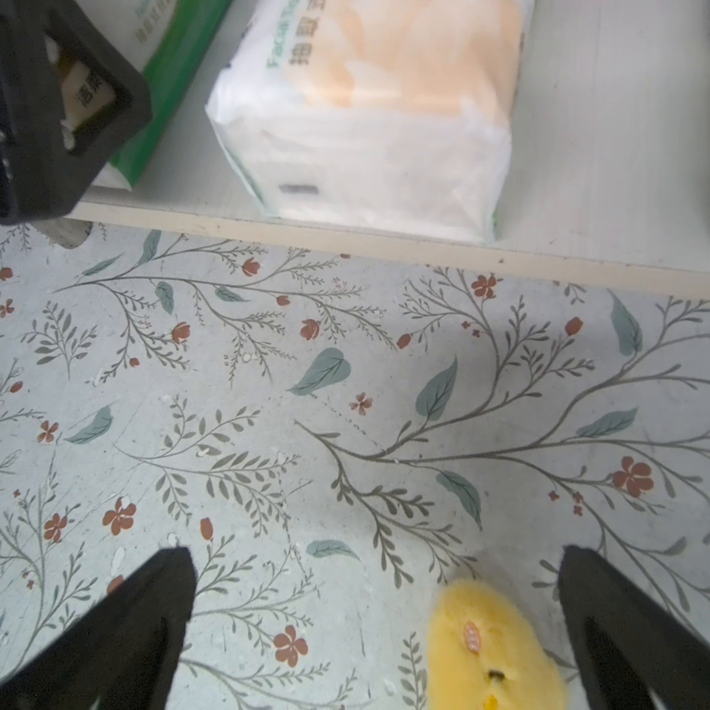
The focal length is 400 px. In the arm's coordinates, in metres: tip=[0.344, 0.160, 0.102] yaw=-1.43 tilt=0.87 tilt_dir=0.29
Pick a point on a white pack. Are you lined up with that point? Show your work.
White pack: pixel (362, 97)
Spot straight below the gripper: (411, 552)
Gap right in the image: about 0.002 m
Gap up in the image: about 0.106 m
Image right, in the arm's axes = (cos(yaw), sin(yaw)) = (cos(-1.43), sin(-1.43)) = (0.140, -0.990)
Image up, in the arm's axes = (-sin(yaw), cos(yaw)) = (0.990, 0.140)
Move = gap right * image right + gap up * image up = 0.002 * (0.140, -0.990) + 0.106 * (0.990, 0.140) = (0.105, 0.013) m
Target = tip + move = (0.344, 0.160) + (0.105, 0.013) = (0.449, 0.173) m
Distance to move = sqrt(0.105^2 + 0.013^2) = 0.106 m
Lined up (within 0.02 m)? 0.106 >= 0.02, so no
